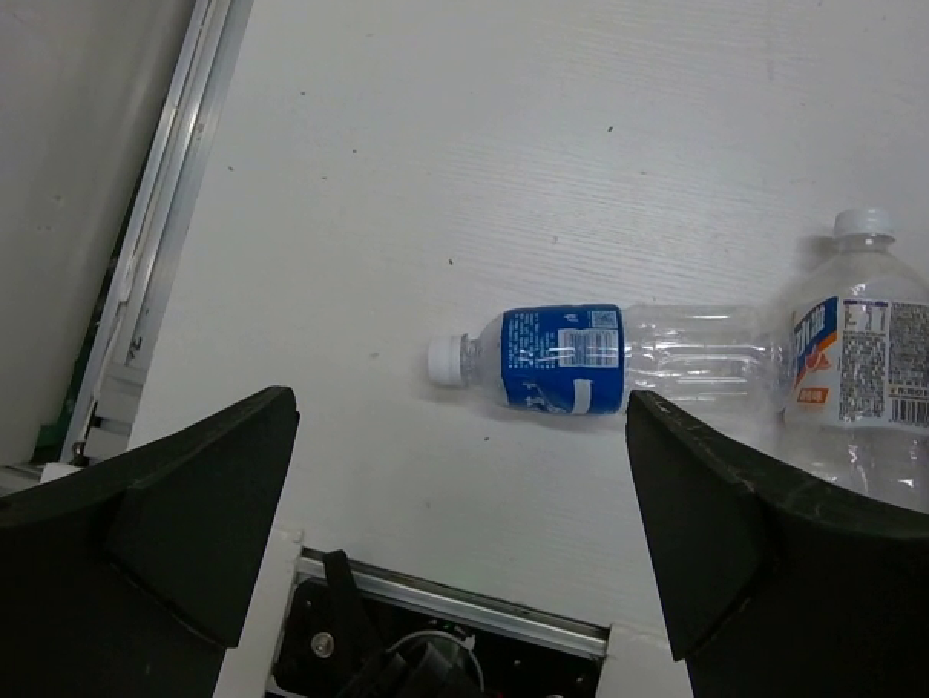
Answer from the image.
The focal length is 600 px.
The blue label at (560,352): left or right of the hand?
Right.
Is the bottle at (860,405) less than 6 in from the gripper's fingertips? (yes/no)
No.
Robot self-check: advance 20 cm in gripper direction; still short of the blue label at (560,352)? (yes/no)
No.
